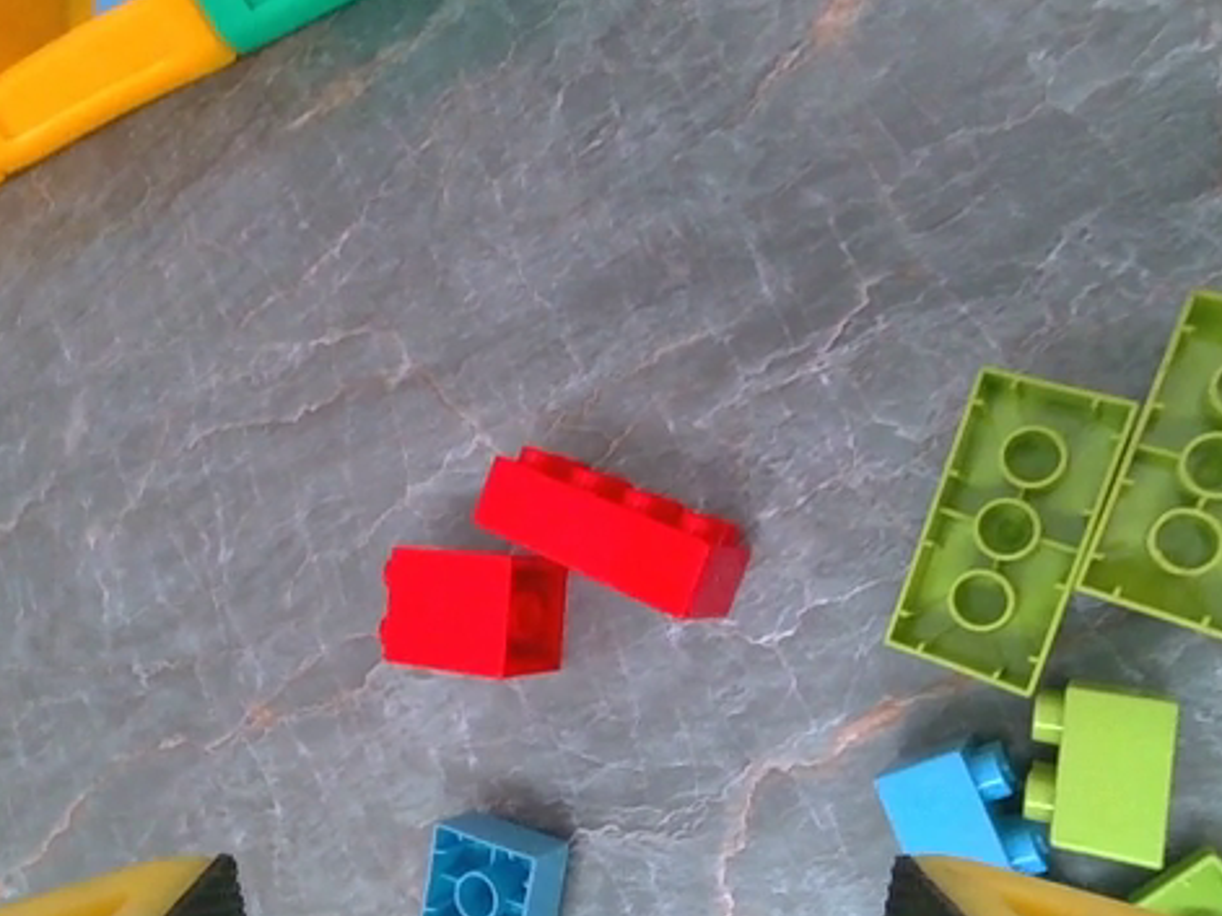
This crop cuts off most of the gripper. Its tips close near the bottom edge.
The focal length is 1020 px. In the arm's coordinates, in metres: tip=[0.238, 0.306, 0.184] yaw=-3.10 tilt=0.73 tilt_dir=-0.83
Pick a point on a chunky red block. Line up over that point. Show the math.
Chunky red block: at (670, 556)
Where the gripper would land: (921, 721)
Gap right in the picture ~ -0.049 m
Gap up in the picture ~ 0.039 m
Picture right, in the arm's axes = (cos(yaw), sin(yaw)) = (cos(-3.10), sin(-3.10)) = (-0.999, -0.042)
Picture up, in the arm's axes = (-sin(yaw), cos(yaw)) = (0.042, -0.999)
Move = gap right * picture right + gap up * picture up = -0.049 * (-0.999, -0.042) + 0.039 * (0.042, -0.999) = (0.051, -0.037) m
New position = tip + move = (0.238, 0.306) + (0.051, -0.037) = (0.289, 0.269) m
Distance to move = sqrt(0.051**2 + (-0.037)**2) = 0.063 m
Lined up before the move (within 0.02 m)? 0.063 >= 0.02, so no
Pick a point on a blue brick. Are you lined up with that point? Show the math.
Blue brick: at (491, 873)
Where the gripper would land: (921, 721)
Gap right in the picture ~ -0.106 m
Gap up in the picture ~ -0.043 m
Picture right, in the arm's axes = (cos(yaw), sin(yaw)) = (cos(-3.10), sin(-3.10)) = (-0.999, -0.042)
Picture up, in the arm's axes = (-sin(yaw), cos(yaw)) = (0.042, -0.999)
Move = gap right * picture right + gap up * picture up = -0.106 * (-0.999, -0.042) + (-0.043) * (0.042, -0.999) = (0.104, 0.047) m
New position = tip + move = (0.238, 0.306) + (0.104, 0.047) = (0.342, 0.353) m
Distance to move = sqrt(0.104**2 + 0.047**2) = 0.114 m
Lined up (within 0.02 m)? 0.114 >= 0.02, so no
